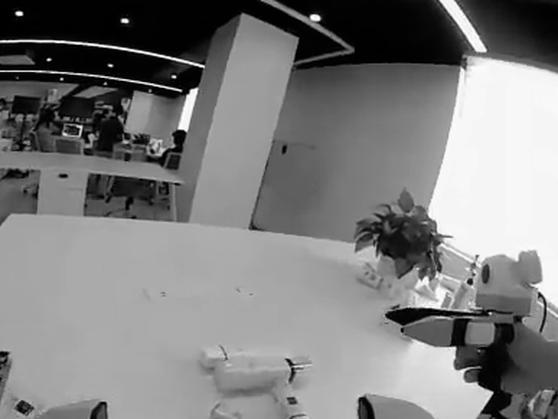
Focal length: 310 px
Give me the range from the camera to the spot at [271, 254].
3.7 ft
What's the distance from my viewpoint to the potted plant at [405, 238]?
3.3 ft
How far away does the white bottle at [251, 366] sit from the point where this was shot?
1.4 ft
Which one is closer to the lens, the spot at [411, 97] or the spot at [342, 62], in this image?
The spot at [411, 97]
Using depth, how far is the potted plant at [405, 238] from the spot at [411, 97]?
7.0 ft
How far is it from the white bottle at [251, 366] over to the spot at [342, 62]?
12.1 ft
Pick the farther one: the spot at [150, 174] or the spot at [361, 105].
The spot at [361, 105]
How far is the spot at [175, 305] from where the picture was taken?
1.9 ft
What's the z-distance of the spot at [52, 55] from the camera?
12.8 ft
